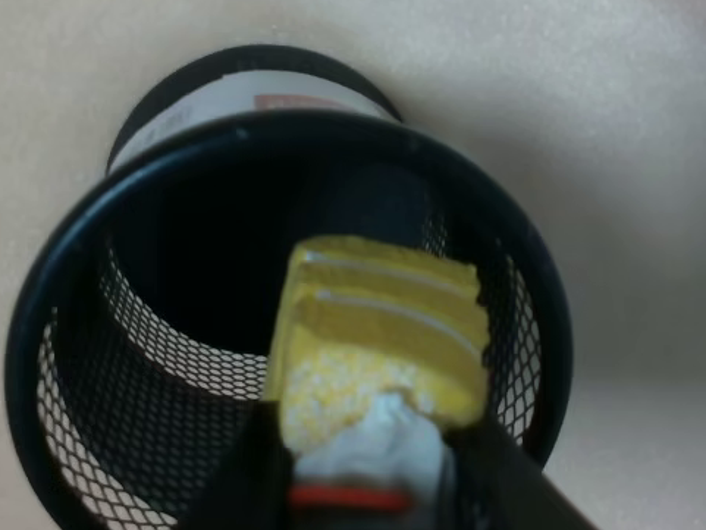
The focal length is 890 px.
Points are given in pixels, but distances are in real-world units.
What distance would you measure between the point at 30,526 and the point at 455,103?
166 millimetres

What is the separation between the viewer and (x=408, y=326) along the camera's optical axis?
0.346 ft

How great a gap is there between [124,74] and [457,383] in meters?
0.14

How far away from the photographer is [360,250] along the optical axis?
0.12 meters

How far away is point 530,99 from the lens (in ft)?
0.76

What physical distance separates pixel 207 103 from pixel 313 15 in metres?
0.06

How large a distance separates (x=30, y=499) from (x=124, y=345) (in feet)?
0.28

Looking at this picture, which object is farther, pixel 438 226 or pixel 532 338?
pixel 438 226

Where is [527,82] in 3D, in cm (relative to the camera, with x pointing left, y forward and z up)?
(-4.5, 23.0, 4.7)

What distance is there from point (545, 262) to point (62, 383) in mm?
82

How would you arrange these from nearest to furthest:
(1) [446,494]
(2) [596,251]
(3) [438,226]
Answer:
1. (1) [446,494]
2. (3) [438,226]
3. (2) [596,251]

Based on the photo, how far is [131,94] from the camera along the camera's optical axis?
0.22 meters

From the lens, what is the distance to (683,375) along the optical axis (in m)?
0.27

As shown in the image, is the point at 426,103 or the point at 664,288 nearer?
the point at 426,103

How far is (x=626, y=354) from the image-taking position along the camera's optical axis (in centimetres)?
26.5

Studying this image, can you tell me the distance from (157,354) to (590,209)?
0.12 metres

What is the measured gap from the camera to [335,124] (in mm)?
131

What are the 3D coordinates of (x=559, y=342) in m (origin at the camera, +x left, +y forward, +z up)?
(-0.034, 0.149, -0.013)

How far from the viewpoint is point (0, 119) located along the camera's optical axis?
0.21 m

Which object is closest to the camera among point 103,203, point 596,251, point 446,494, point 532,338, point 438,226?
point 446,494

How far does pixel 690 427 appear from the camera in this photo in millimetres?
277

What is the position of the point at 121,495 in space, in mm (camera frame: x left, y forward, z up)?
(42, 162, -41)
